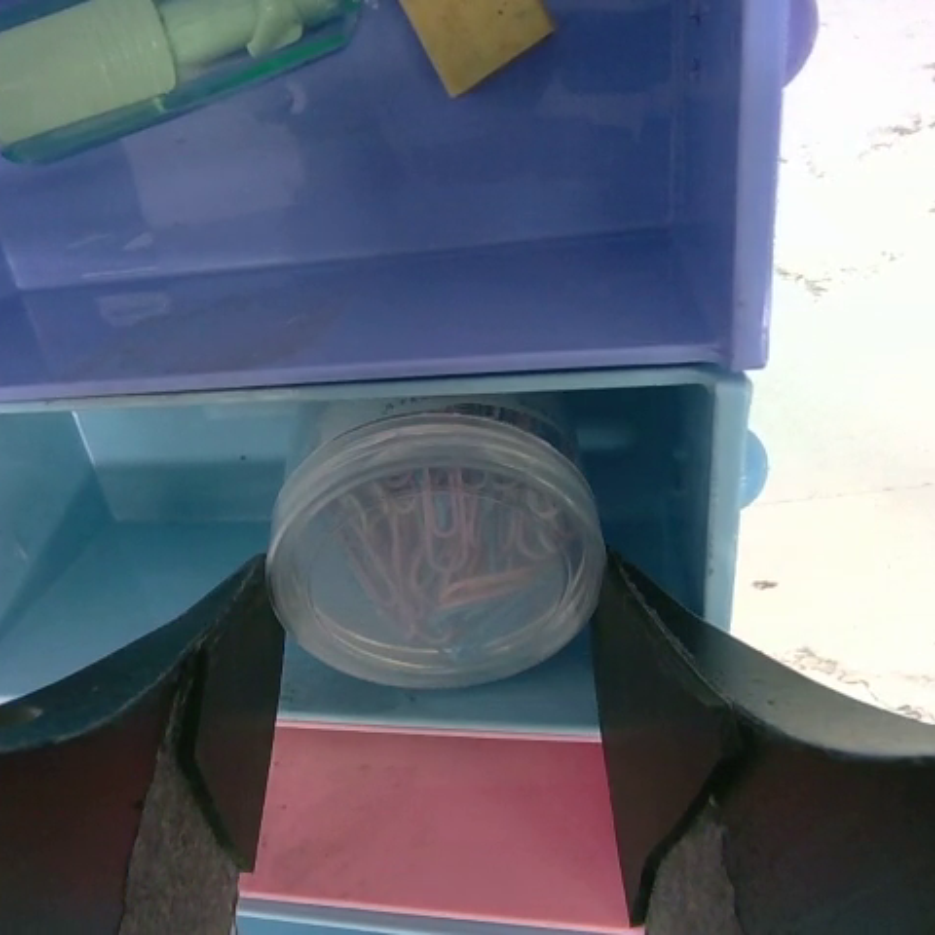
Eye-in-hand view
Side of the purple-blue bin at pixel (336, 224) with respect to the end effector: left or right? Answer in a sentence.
The purple-blue bin at pixel (336, 224) is positioned to the gripper's left.
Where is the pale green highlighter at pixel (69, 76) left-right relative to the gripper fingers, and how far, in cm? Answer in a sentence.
With respect to the gripper tips, the lateral displacement of the pale green highlighter at pixel (69, 76) is 7.3 cm left.
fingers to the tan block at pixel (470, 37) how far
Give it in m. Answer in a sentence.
The gap between the jaw tips and the tan block at pixel (470, 37) is about 0.098 m.
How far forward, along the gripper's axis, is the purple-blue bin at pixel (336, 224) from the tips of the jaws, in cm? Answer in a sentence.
The axial distance from the jaws to the purple-blue bin at pixel (336, 224) is 7.3 cm.
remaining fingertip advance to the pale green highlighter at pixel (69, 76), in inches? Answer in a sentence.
Projected onto the approach axis, the distance from the fingertips to the pale green highlighter at pixel (69, 76) comes to 2.9 in.
